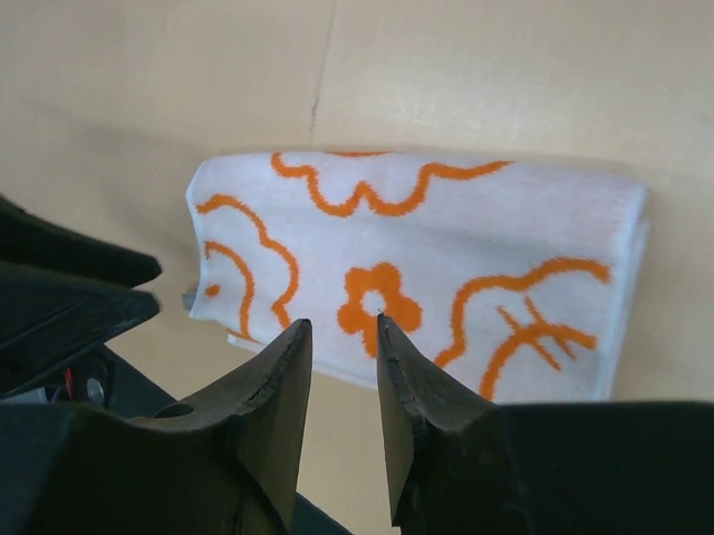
How far from the camera would you say the point at [208, 408] is? 0.076 m
Distance of the flower-print towel at [469, 234] from the lens? 0.216 m
Please tell me the depth of the point at [432, 148] as seen from the camera. 0.223 m
Based on this photo, what's the distance between the point at [454, 395] and the flower-print towel at [469, 234]? 0.144 m
Please compute the straight-line distance between the point at [208, 408] and the point at [314, 322]. 0.193 m
Give me the difference in range between the point at [314, 322] and the point at [454, 395], the first being farther. 0.186 m
Which one is deeper in the image, the point at [192, 424] or the point at [495, 291]? The point at [495, 291]
